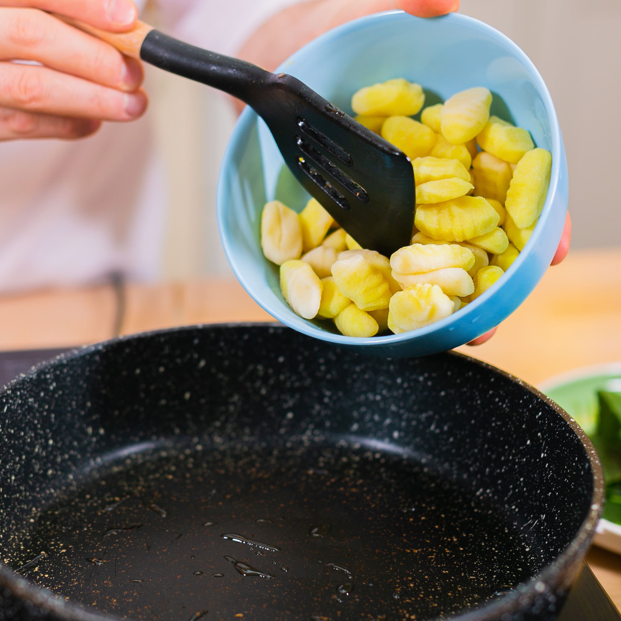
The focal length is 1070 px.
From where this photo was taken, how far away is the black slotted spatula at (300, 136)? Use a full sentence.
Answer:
The distance between the lens and the black slotted spatula at (300, 136) is 44.9 centimetres.
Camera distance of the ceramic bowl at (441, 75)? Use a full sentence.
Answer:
By my estimate, the ceramic bowl at (441, 75) is 47.2 centimetres from the camera.
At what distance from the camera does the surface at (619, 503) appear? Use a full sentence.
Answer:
The photo places the surface at (619, 503) at a depth of 48.0 centimetres.
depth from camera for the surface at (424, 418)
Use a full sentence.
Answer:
Looking through the camera, the surface at (424, 418) is about 50.4 centimetres away.
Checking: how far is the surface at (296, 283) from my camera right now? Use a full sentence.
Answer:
The distance between the camera and the surface at (296, 283) comes out to 44.3 centimetres.
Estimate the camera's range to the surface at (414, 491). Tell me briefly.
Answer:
The surface at (414, 491) sits 47.9 centimetres from the camera.
